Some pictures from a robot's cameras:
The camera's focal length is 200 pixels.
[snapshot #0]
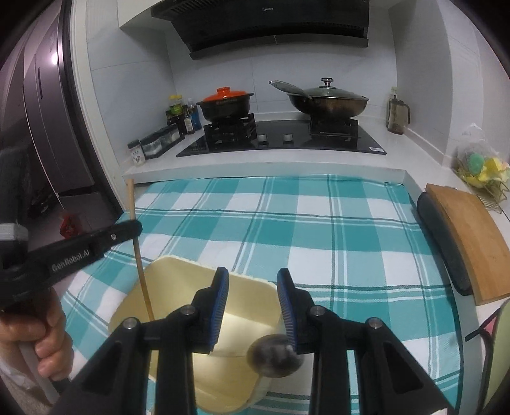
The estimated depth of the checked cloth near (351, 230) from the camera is 360 millimetres.
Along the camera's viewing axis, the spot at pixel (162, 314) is 222 millimetres out.
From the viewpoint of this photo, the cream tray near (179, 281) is 224 millimetres away.
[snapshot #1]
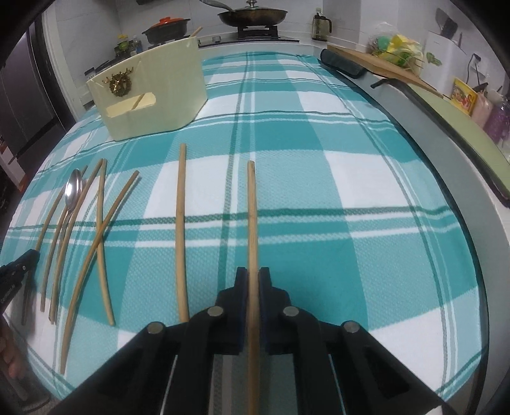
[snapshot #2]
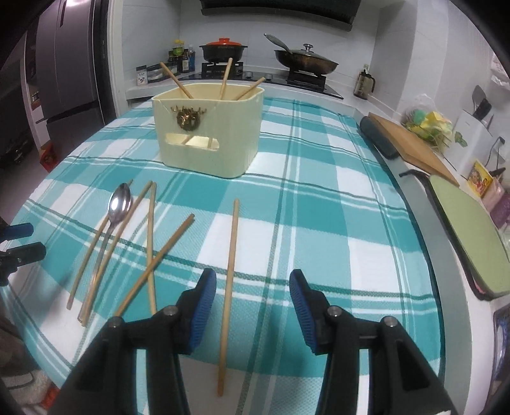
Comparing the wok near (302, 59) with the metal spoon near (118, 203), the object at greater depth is the wok.
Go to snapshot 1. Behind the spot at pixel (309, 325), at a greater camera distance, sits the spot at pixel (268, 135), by 144 millimetres.
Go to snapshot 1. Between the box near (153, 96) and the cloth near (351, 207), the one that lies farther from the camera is the box.
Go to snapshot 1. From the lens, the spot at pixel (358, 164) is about 177 millimetres away.
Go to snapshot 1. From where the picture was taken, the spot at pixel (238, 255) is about 136 millimetres away.
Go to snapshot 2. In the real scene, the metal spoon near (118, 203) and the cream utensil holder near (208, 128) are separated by 162 millimetres, point to point.
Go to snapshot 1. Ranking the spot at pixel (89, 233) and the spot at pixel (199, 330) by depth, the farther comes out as the spot at pixel (89, 233).
